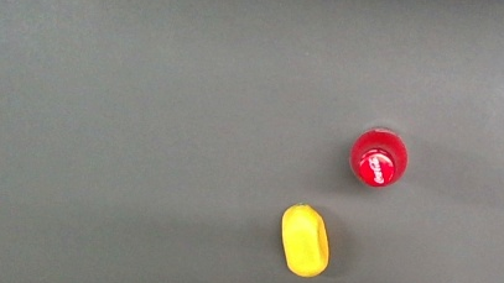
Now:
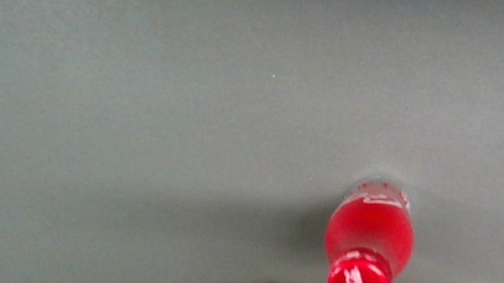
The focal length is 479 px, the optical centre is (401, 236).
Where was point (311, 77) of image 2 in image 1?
[334, 54]
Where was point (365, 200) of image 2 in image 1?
[376, 130]
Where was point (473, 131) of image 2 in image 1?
[448, 93]
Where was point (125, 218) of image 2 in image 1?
[198, 156]
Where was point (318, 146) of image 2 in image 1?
[339, 104]
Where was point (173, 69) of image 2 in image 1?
[236, 48]
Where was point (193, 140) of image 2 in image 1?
[249, 99]
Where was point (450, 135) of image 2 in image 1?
[432, 96]
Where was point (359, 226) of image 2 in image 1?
[374, 142]
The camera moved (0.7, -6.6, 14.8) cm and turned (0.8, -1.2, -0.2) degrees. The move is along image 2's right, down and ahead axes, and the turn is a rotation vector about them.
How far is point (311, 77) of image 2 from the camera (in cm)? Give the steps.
Match in image 1: (334, 54)
Lens distortion: small
With the camera's turn undone = (334, 54) rotated by (-0.8, 1.2, 0.2) degrees = (345, 62)
Disparity in x = 345 - 311 = 34 px
Pixels from centre = 345 - 401 = -56 px
Depth = (focal length × move right - pixels from centre × move ahead) / disparity = (479 × 0.7 - (-56) × 14.8) / 34 = (335.3 - (-828.8)) / 34 = 1164.1 / 34 = 34.2 cm
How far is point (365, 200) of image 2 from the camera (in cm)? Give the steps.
Match in image 1: (376, 130)
Lens distortion: small
With the camera's turn undone = (376, 130) rotated by (-0.8, 1.2, 0.2) degrees = (386, 137)
Disparity in y = 137 - 200 = -63 px
Pixels from centre = 137 - 236 = -99 px
Depth = (focal length × move down - pixels from centre × move ahead) / disparity = (479 × (-6.6) - (-99) × 14.8) / (-63) = (-3161.4 - (-1465.2)) / (-63) = -1696.2 / (-63) = 26.9 cm
